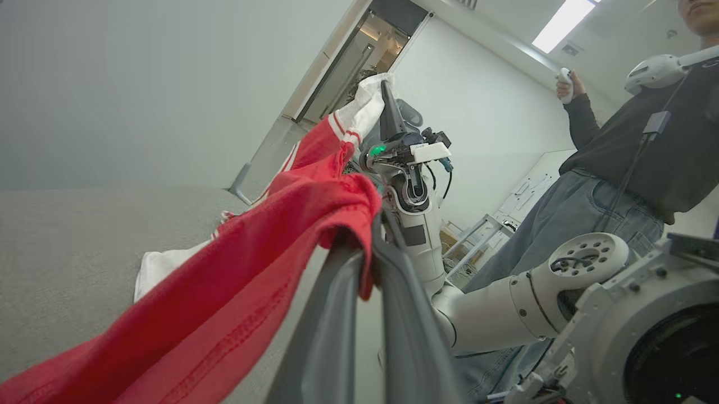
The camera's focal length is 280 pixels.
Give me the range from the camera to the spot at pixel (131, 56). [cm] 63.4cm.
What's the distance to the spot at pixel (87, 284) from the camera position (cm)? 33.2cm.
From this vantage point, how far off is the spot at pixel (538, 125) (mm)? 3032mm.
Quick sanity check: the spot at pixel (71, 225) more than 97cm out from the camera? No.
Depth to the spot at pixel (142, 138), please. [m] 0.790m.
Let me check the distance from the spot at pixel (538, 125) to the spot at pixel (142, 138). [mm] 3531mm.
